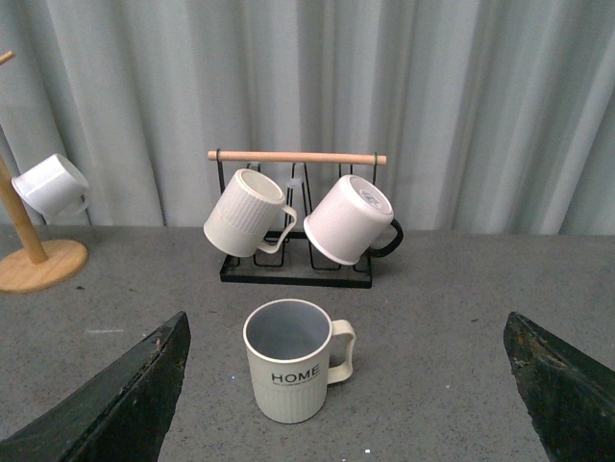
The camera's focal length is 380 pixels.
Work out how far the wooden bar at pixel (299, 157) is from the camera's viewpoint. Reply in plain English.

The camera is 53.9 cm from the wooden bar at pixel (299, 157).

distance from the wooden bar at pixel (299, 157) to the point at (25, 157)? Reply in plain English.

Looks like 46.4 cm.

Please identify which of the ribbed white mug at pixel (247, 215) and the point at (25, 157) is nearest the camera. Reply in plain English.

The ribbed white mug at pixel (247, 215) is in front.

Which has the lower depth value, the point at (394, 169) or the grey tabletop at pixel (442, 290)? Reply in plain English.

The grey tabletop at pixel (442, 290) is nearer the lens.

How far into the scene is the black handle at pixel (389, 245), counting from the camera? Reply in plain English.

53.4 cm, roughly.

